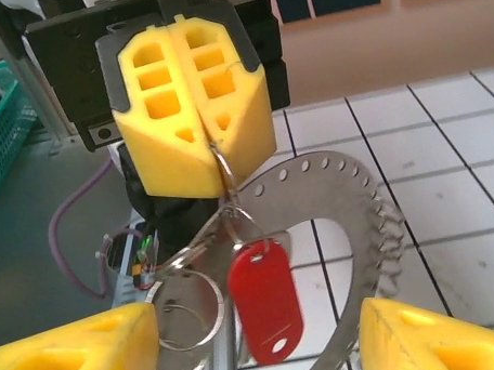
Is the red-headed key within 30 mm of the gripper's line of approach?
yes
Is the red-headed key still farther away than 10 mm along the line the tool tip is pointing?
yes
